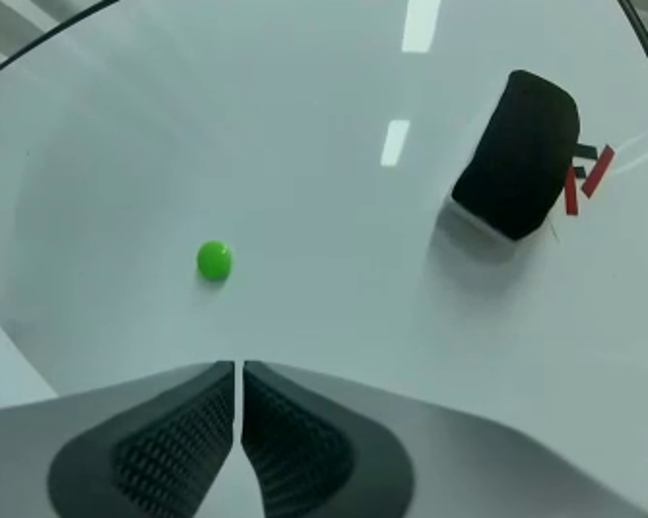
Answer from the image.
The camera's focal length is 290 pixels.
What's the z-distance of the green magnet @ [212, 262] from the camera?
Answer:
About 21.7 cm
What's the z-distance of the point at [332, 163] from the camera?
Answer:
About 21.8 cm
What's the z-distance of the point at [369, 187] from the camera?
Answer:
About 21.5 cm
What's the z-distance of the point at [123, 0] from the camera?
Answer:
About 25.8 cm
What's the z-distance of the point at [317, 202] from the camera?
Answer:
About 21.8 cm
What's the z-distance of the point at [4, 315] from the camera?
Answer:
About 24.8 cm
